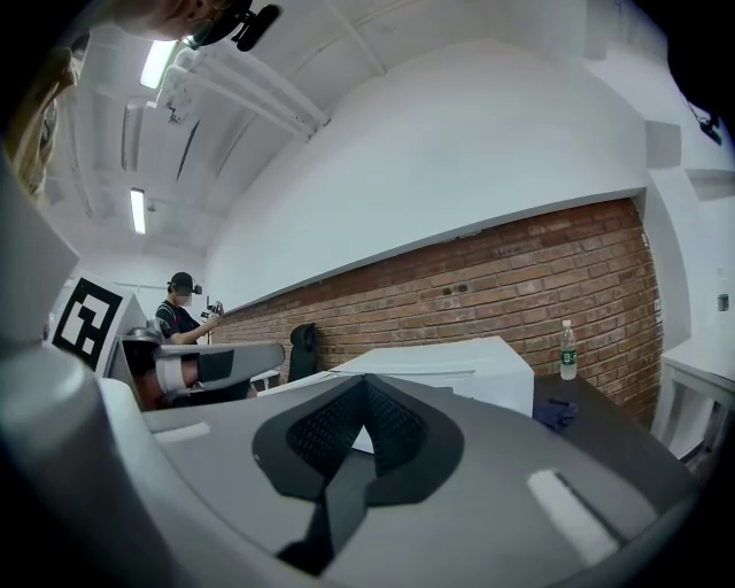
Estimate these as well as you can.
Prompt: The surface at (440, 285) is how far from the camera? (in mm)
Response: 782mm.

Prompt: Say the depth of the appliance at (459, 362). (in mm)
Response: 338mm.

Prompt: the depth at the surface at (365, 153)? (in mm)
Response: 896mm.

